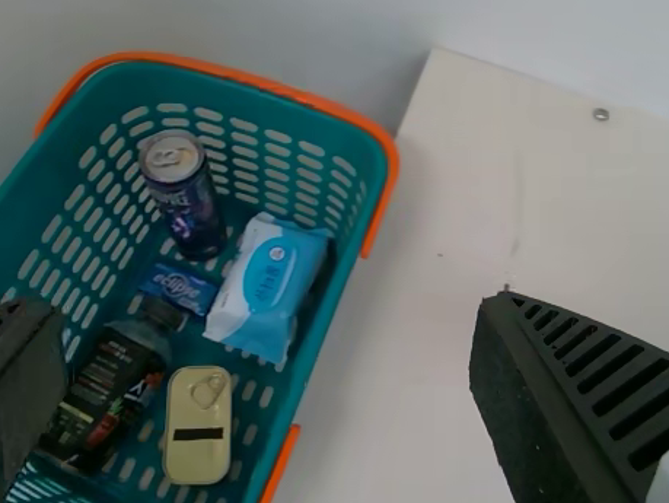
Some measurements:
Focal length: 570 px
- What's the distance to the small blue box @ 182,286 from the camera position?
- Close to 56.5 cm.
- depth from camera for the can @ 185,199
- That's 48.6 cm.
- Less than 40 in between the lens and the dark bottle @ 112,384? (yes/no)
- yes
